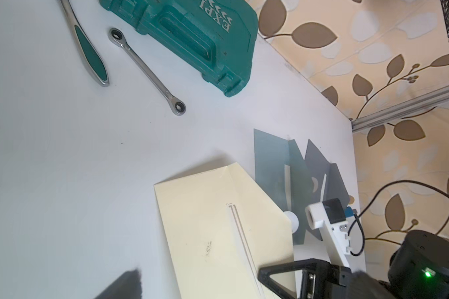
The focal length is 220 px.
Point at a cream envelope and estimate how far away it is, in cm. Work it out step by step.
Position in the image: (227, 229)
Endpoints: (176, 275), (292, 246)
Size in the image = √((292 - 176)² + (275 - 246)²) = 120 px
Real size ≈ 16.1 cm
Depth = focal length · real size / size in the image = 220 · 16.1 / 120 = 29.5 cm
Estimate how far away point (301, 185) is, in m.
0.469
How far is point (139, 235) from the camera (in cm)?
27.2
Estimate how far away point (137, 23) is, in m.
0.316
